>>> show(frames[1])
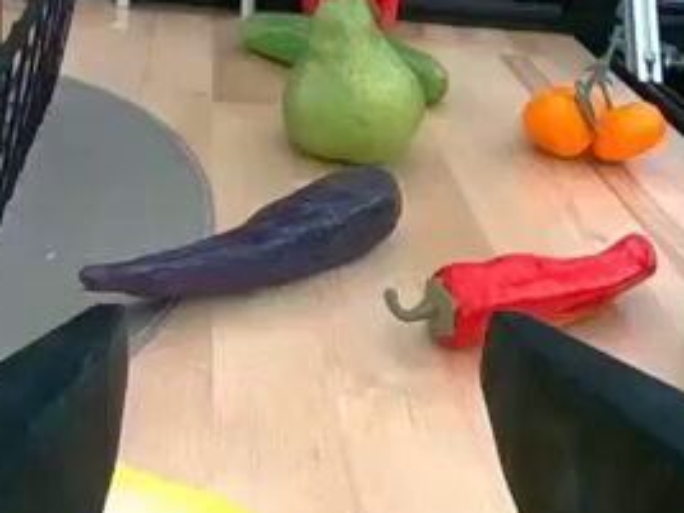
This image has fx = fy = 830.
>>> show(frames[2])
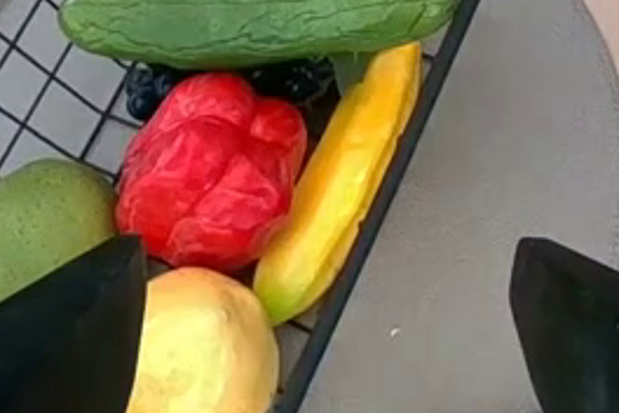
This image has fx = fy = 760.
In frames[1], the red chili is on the right.
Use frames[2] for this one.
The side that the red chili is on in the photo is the left.
